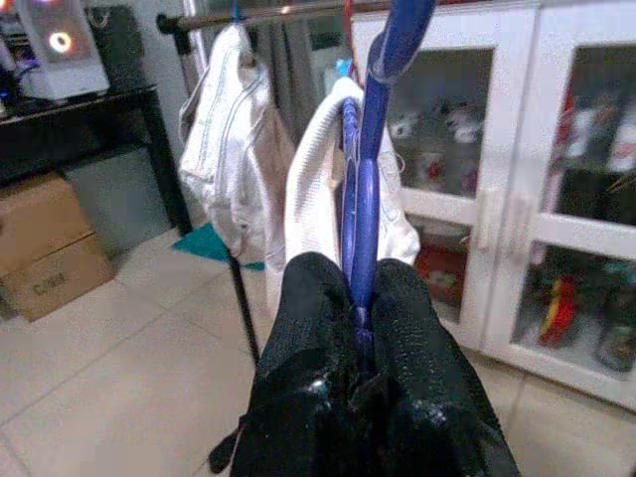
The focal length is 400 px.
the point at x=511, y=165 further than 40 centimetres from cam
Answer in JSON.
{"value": true}
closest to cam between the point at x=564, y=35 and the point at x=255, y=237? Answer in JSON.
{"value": "point at x=255, y=237"}
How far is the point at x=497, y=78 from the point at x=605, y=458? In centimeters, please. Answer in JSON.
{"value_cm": 76.3}
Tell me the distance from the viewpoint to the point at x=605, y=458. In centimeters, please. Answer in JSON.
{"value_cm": 79.6}
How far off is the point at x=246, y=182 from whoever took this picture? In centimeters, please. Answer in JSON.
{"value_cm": 46.5}
